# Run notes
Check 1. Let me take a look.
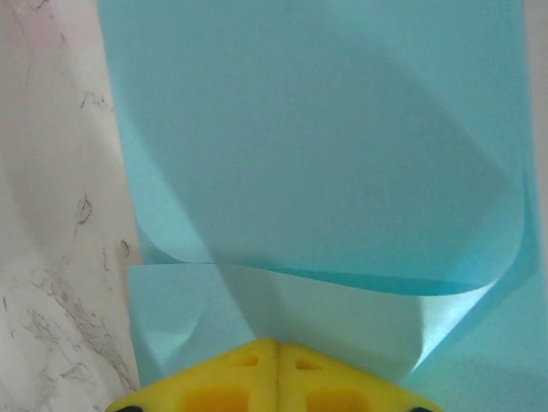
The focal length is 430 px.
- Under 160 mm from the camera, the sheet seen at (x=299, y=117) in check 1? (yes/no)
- Yes
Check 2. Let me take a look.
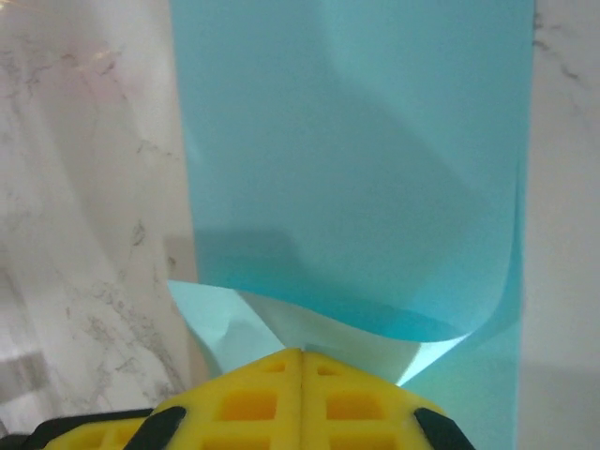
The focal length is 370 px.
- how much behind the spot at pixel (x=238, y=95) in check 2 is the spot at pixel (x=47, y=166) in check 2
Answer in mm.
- My estimate is 111 mm.
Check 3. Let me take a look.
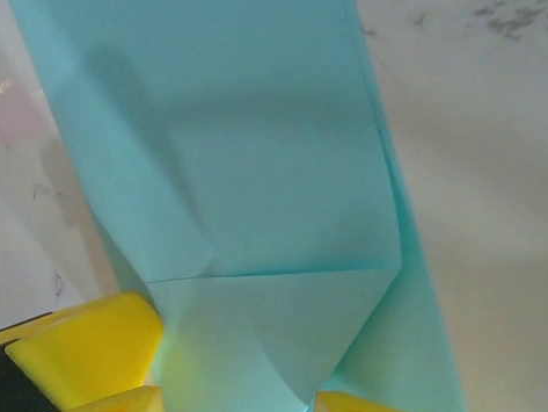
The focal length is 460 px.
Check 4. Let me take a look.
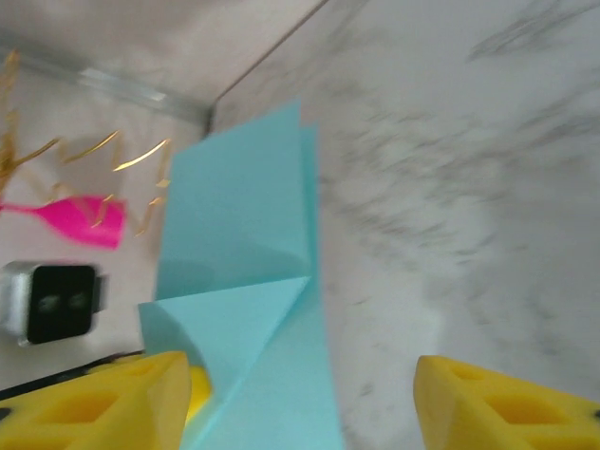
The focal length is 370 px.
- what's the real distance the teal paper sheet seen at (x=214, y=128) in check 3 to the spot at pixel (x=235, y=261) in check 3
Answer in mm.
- 30 mm
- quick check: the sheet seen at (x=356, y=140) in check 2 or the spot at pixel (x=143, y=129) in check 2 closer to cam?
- The sheet seen at (x=356, y=140) in check 2 is nearer the lens.
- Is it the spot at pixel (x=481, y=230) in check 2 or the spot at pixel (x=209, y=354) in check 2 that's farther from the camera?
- Probably the spot at pixel (x=209, y=354) in check 2.
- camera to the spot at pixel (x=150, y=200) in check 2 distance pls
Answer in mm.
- Around 147 mm.
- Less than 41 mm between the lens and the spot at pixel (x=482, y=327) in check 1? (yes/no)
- No
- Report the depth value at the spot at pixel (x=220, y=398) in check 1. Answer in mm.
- The camera is 72 mm from the spot at pixel (x=220, y=398) in check 1.
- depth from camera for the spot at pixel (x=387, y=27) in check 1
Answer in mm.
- Approximately 67 mm.
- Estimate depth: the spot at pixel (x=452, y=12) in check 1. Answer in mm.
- About 60 mm.
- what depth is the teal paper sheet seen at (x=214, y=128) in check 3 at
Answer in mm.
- It's about 97 mm away.
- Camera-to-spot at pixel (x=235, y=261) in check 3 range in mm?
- Close to 104 mm.
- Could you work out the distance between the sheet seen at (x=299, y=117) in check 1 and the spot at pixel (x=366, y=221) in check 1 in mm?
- It comes to 23 mm.
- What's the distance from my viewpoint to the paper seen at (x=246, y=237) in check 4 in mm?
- Roughly 191 mm from the viewpoint.
